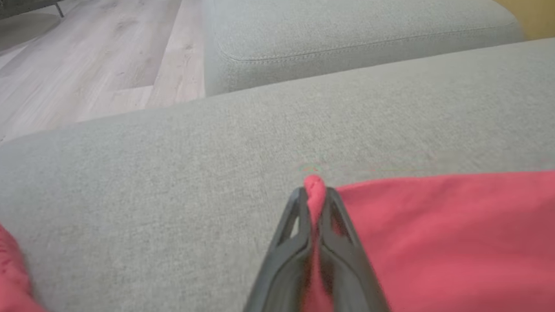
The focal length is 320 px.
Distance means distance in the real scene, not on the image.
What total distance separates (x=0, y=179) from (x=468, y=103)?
36.6 cm

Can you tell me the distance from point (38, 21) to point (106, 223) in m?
2.458

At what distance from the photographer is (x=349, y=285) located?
0.067 meters

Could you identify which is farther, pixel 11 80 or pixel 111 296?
pixel 11 80

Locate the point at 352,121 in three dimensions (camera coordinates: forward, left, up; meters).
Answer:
(0.238, -0.057, 0.026)

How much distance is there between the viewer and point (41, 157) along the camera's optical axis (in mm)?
272

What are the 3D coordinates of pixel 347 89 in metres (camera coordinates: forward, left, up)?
(0.285, -0.064, 0.061)

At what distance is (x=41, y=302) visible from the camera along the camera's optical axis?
0.157 meters

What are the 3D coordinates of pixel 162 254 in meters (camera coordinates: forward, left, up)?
(0.168, 0.059, -0.051)

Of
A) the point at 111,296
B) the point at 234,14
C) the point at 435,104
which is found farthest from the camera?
the point at 234,14

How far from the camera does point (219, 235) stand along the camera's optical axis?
0.171m

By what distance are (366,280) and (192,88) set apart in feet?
3.755

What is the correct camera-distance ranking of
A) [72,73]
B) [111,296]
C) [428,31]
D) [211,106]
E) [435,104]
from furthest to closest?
[72,73], [428,31], [211,106], [435,104], [111,296]

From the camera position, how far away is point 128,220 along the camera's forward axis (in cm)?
19.1

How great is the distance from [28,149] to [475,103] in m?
0.375

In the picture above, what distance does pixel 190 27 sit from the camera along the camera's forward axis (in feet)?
5.417

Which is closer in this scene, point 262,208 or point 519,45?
point 262,208

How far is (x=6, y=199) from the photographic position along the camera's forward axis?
23.0 centimetres

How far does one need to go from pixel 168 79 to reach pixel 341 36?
0.898m

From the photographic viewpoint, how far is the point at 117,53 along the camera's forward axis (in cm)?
148.5

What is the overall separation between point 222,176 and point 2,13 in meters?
2.714

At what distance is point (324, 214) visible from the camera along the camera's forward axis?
9.0cm

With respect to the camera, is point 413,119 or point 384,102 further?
point 384,102
